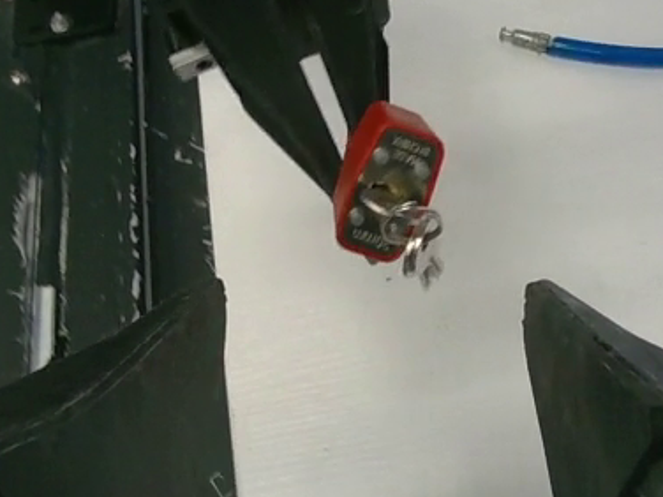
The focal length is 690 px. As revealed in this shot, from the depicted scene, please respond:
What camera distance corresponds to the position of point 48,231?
1.384 feet

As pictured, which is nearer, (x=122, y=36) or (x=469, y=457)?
(x=469, y=457)

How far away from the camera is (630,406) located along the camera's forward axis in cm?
8.6

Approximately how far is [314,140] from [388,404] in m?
0.20

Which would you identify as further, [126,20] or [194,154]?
[126,20]

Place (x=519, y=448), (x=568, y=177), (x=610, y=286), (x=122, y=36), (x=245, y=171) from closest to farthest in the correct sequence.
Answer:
(x=519, y=448) → (x=610, y=286) → (x=568, y=177) → (x=245, y=171) → (x=122, y=36)

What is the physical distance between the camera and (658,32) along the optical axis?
436 mm

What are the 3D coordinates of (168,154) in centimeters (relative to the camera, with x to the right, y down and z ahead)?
(-10.6, -6.2, 45.5)

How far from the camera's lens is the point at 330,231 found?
0.40 meters

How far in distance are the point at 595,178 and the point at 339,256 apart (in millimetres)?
157

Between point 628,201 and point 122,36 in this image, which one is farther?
point 122,36

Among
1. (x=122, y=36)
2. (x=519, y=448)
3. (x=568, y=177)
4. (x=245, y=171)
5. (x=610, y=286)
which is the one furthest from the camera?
(x=122, y=36)

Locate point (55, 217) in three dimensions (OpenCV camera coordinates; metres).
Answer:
(-0.166, -0.019, 0.426)

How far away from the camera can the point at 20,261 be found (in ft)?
1.35

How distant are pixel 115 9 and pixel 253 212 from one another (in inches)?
7.72

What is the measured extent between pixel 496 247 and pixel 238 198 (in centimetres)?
15.5

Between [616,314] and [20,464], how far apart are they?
344mm

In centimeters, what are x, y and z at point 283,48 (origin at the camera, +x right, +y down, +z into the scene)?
(-1.3, -5.3, 18.2)

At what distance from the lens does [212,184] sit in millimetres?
425

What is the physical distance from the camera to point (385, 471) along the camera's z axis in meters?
0.34

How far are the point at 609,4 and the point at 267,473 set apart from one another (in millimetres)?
369

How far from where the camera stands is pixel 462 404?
0.35 meters

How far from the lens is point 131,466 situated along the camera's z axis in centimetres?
9.7
